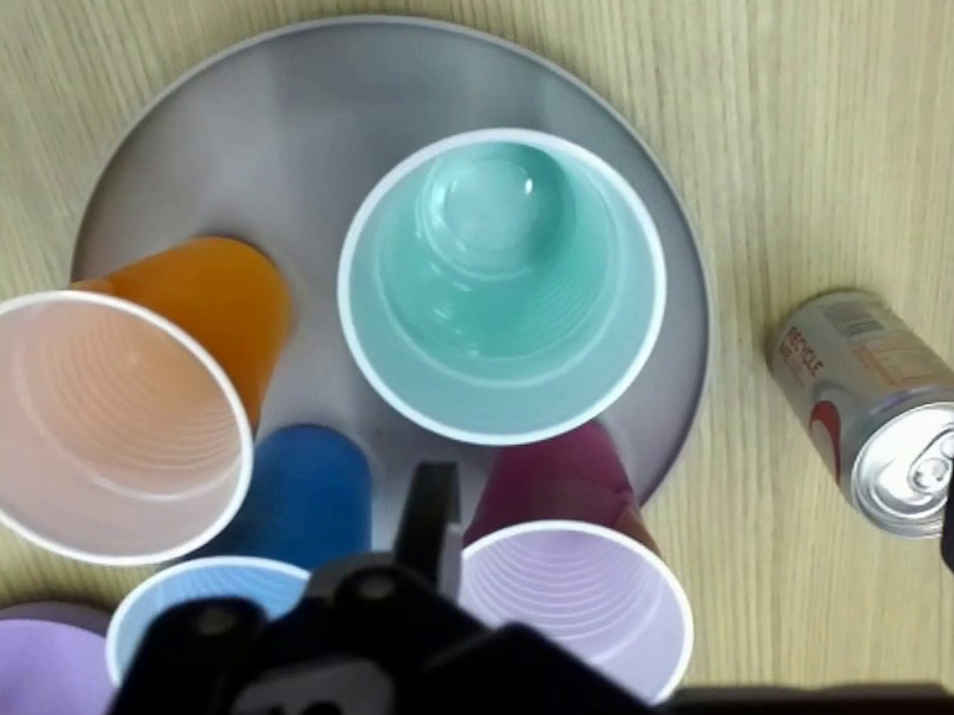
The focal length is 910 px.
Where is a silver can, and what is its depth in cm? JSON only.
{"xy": [891, 414], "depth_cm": 30.1}
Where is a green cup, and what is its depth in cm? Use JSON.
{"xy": [501, 265], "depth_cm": 37.2}
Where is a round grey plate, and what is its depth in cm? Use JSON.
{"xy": [253, 156], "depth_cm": 35.5}
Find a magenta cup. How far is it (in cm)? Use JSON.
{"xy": [566, 571], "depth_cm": 36.3}
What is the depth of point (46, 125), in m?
0.350
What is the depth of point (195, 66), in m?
0.341
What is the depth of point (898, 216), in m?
0.371
